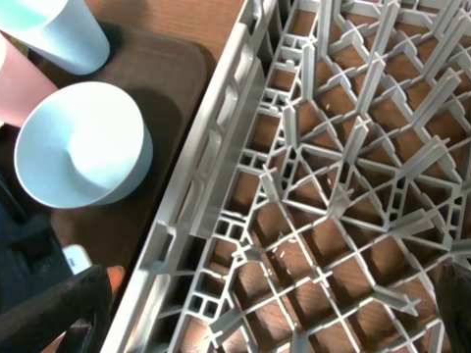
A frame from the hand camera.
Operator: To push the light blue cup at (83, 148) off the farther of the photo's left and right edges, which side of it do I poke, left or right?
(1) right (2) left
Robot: 2
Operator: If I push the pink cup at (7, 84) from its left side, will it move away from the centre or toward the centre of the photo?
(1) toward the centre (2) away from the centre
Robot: 1
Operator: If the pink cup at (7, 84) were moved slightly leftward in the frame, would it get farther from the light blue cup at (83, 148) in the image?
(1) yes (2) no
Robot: 1
